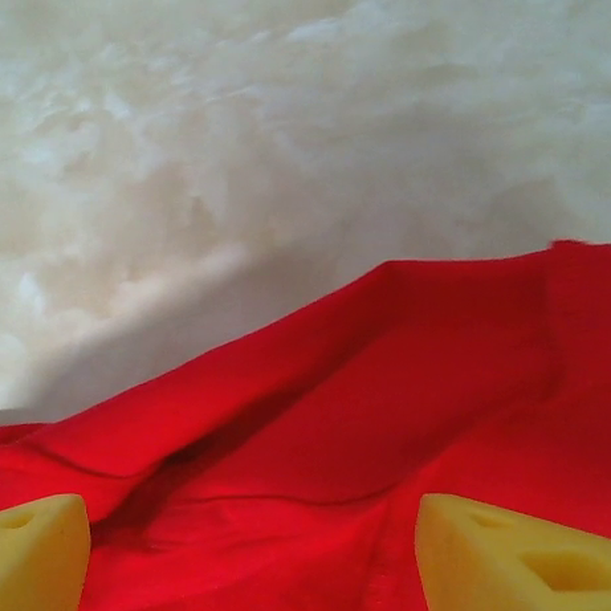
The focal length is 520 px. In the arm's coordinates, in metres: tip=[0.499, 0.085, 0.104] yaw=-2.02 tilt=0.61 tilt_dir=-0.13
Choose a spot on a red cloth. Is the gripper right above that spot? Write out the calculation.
Red cloth: at (253, 483)
Going straight down, the gripper lands at: (300, 464)
Error right in the picture ≈ -0.015 m
Error up in the picture ≈ -0.006 m
Picture right, in the arm's axes = (cos(yaw), sin(yaw)) = (cos(-2.02), sin(-2.02)) = (-0.434, -0.901)
Picture up, in the arm's axes = (-sin(yaw), cos(yaw)) = (0.901, -0.434)
Move = error right * picture right + error up * picture up = -0.015 * (-0.434, -0.901) + (-0.006) * (0.901, -0.434) = (0.001, 0.016) m
Goal = tip + move = (0.499, 0.085) + (0.001, 0.016) = (0.500, 0.101) m
Length of the move = sqrt(0.001^2 + 0.016^2) = 0.016 m
Lined up (within 0.02 m)? 0.016 < 0.02, so yes
